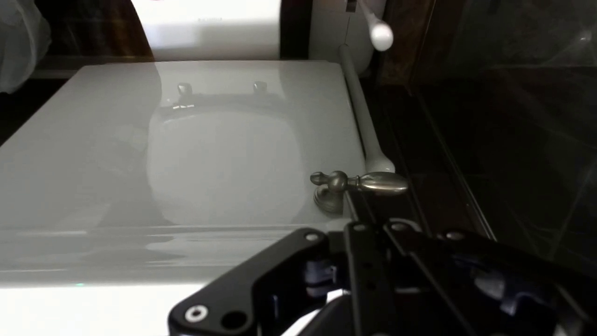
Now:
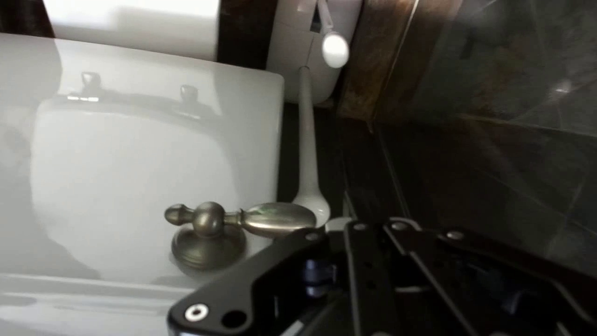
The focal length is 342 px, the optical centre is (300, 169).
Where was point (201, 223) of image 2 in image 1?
[334, 184]
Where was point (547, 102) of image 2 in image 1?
[579, 41]
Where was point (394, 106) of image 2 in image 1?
[429, 67]
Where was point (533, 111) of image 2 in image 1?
[564, 52]
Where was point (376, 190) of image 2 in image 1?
[423, 146]
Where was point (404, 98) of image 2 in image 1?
[438, 59]
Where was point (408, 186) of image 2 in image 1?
[451, 139]
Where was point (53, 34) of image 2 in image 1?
[153, 58]
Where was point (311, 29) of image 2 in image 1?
[347, 9]
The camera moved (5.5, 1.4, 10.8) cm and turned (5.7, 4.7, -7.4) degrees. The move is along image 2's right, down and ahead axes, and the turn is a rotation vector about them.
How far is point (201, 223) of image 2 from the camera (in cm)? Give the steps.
Same point in image 1: (334, 184)
Lens distortion: small
Corrected for the turn = (334, 184) rotated by (-5.7, -4.7, 7.4) degrees = (302, 221)
Parallax in x = 302 - 201 = 101 px
Pixels from centre = 302 - 300 = 2 px
Depth = (focal length · move right - pixels from centre · move ahead) / parallax = (342 · 5.5 - 2 · 10.8) / 101 = (1881 - 21.6) / 101 = 1859.4 / 101 = 18.4 cm
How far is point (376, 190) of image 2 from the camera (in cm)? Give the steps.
Same point in image 1: (423, 146)
Lens distortion: small
Corrected for the turn = (423, 146) rotated by (-5.7, -4.7, 7.4) degrees = (392, 194)
Parallax in x = 392 - 376 = 16 px
Pixels from centre = 392 - 300 = 92 px
Depth = (focal length · move right - pixels from centre · move ahead) / parallax = (342 · 5.5 - 92 · 10.8) / 16 = (1881 - 993.6) / 16 = 887.4 / 16 = 55.5 cm
